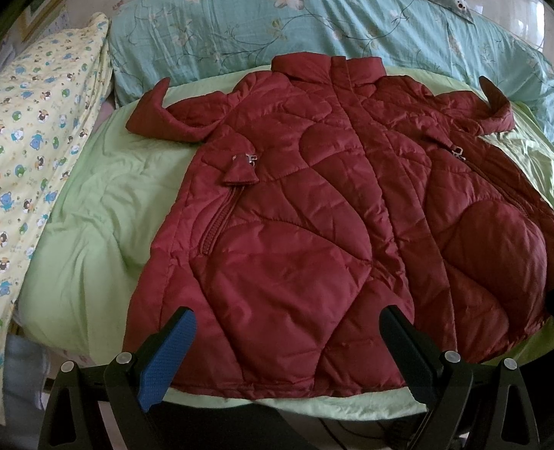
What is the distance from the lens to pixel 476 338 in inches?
6.39

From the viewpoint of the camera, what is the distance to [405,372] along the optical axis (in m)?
0.073

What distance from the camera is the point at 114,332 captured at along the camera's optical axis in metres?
0.241

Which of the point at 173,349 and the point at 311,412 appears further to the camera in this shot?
the point at 311,412

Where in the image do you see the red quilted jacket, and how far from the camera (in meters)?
[322,217], 0.264 meters

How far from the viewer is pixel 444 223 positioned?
24.5 cm

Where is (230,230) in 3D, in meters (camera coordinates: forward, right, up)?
(0.263, -0.052, -0.006)

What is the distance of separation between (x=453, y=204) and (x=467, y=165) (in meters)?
0.121

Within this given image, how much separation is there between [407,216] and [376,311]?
130 mm

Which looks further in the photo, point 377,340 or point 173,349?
point 377,340

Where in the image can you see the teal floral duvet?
[245,30]

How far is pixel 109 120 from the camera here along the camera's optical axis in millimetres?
541

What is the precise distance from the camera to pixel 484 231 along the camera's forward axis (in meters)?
0.208

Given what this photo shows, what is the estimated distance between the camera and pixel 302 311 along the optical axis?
19.9 cm

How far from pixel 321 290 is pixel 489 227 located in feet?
0.748

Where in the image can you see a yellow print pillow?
(28, 141)

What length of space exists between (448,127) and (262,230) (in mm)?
454

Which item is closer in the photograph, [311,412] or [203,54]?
[311,412]

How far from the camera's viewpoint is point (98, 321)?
249mm

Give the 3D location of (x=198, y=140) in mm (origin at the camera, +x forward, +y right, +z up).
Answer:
(409, -146, 160)
